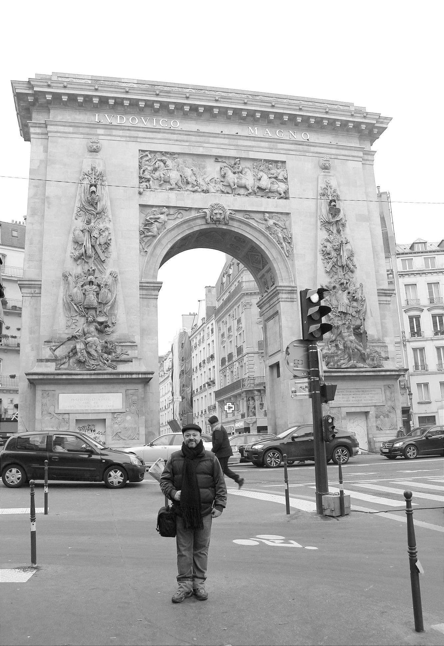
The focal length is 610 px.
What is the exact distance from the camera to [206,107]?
3131cm

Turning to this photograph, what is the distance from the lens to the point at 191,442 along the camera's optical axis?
6277 millimetres

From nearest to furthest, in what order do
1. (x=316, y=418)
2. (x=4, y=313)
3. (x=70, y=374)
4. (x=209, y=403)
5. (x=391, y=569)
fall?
(x=391, y=569) < (x=316, y=418) < (x=70, y=374) < (x=4, y=313) < (x=209, y=403)

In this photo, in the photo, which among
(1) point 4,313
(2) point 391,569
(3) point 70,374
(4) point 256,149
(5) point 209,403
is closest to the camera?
(2) point 391,569

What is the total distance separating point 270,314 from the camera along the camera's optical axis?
33312 millimetres

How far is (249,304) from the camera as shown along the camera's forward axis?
5569cm

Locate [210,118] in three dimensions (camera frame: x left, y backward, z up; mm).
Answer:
(631, -31875, 10763)

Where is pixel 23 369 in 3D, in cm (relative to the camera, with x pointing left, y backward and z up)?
(890, -2723, -210)

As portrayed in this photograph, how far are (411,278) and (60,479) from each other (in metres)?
48.0

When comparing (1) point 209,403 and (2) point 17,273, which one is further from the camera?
(1) point 209,403

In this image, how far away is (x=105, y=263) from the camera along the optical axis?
1133 inches

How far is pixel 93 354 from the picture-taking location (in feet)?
89.2

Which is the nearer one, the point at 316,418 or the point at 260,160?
the point at 316,418

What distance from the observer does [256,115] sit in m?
32.3

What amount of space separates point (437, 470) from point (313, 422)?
32.4 feet

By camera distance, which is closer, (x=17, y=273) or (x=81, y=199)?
(x=81, y=199)

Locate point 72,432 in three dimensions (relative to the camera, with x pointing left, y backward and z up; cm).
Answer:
(419, -1703, -307)

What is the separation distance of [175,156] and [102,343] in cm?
1066

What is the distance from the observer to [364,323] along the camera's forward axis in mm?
31562

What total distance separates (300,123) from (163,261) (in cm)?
1083

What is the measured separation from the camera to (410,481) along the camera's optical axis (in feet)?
53.4

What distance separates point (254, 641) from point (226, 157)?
29.2 meters

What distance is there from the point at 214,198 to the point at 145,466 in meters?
16.2
